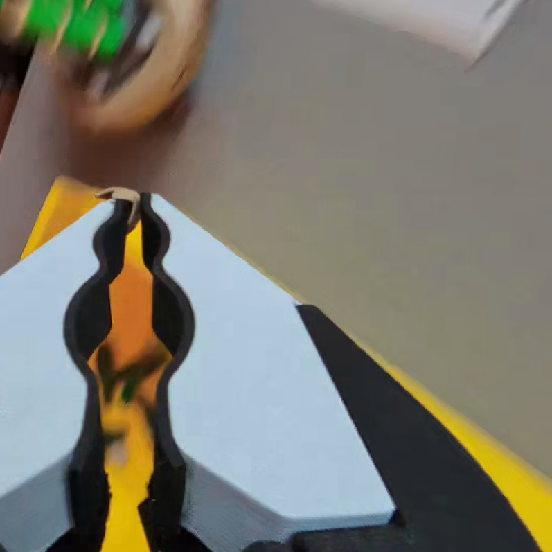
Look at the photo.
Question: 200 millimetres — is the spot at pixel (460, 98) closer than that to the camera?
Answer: no

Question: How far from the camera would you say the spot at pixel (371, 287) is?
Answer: It's roughly 307 millimetres from the lens.

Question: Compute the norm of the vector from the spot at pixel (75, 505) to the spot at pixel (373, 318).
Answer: Roughly 249 millimetres.

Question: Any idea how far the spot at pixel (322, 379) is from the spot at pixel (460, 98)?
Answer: Estimated: 229 millimetres.

